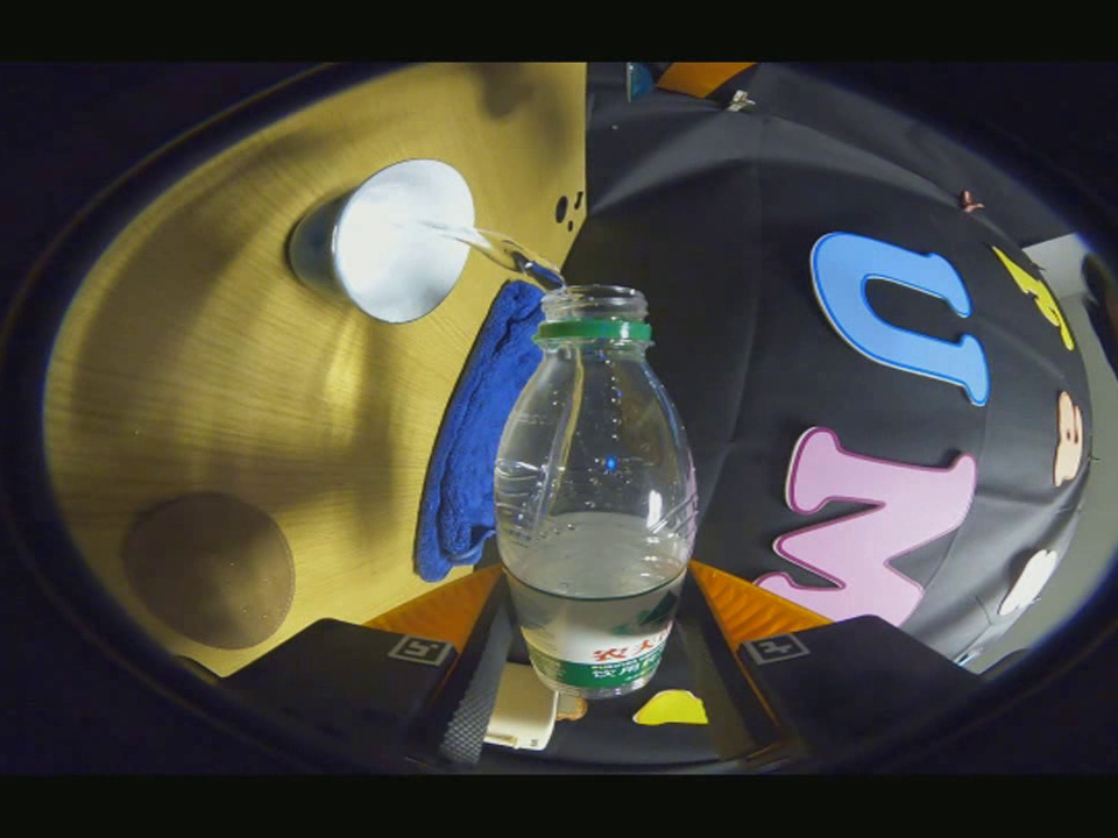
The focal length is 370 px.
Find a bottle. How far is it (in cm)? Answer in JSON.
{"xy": [596, 481], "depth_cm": 10.0}
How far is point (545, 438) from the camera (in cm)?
10.3
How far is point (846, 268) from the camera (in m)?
0.41
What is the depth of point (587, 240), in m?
0.47
